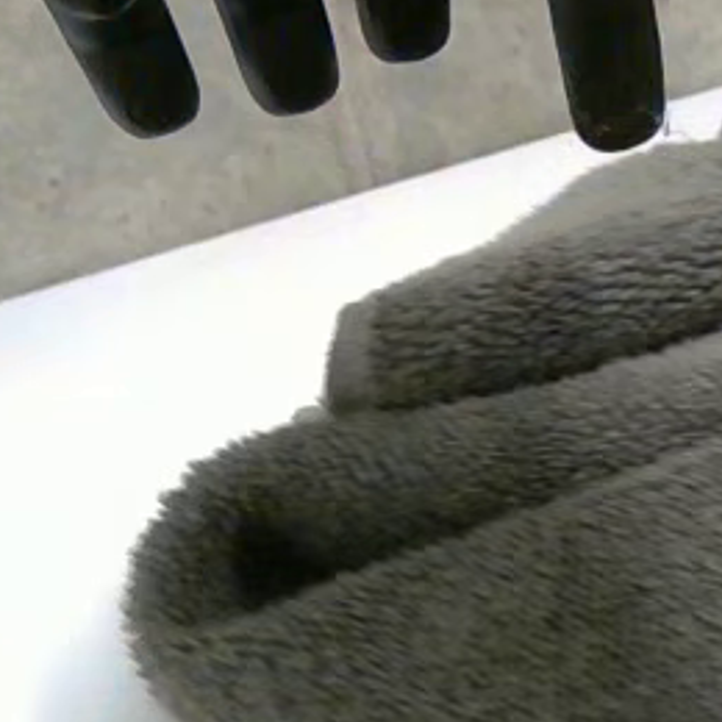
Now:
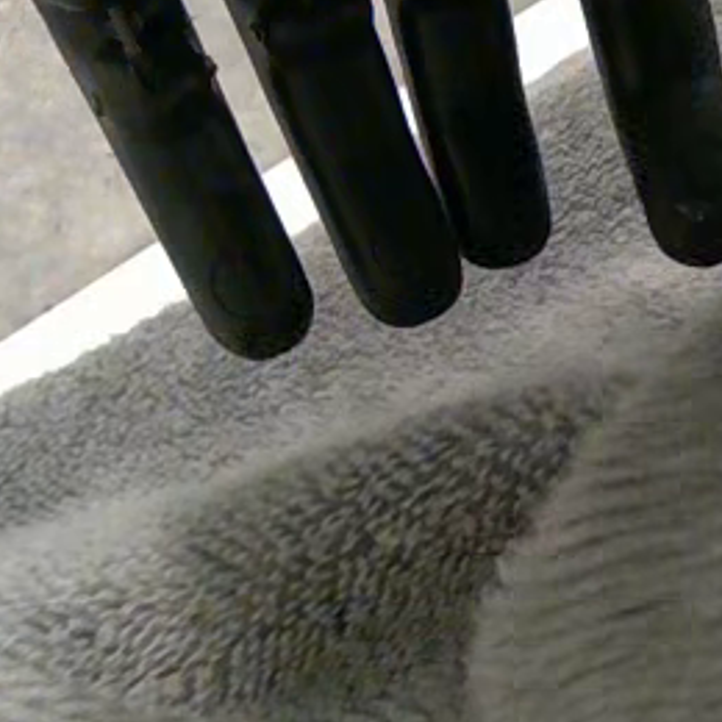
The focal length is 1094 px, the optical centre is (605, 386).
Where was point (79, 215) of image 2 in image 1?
[0, 232]
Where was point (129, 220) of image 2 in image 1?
[50, 248]
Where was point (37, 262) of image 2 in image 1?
out of view
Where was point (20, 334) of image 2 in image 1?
out of view
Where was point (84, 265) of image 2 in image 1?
out of view
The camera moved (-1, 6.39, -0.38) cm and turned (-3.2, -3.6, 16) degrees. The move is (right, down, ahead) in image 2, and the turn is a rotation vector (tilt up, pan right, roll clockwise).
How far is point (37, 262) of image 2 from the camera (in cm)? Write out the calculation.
In image 1: out of view, so can't triangulate
Estimated depth ≈ 56.3 cm
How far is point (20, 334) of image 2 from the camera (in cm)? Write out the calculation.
In image 1: out of view, so can't triangulate
Estimated depth ≈ 55.7 cm
